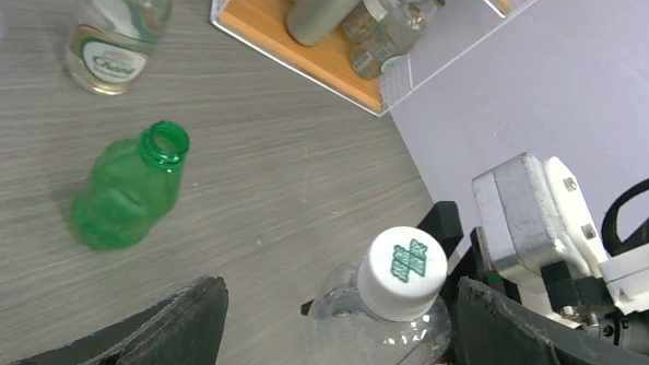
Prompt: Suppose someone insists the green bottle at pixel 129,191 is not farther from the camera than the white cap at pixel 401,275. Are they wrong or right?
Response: wrong

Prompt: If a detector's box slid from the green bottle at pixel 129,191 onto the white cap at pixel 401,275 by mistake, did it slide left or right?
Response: right

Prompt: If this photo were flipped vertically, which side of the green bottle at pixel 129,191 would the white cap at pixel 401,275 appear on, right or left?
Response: right

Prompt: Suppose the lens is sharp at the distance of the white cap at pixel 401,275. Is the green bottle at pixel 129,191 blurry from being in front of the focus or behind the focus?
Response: behind the focus

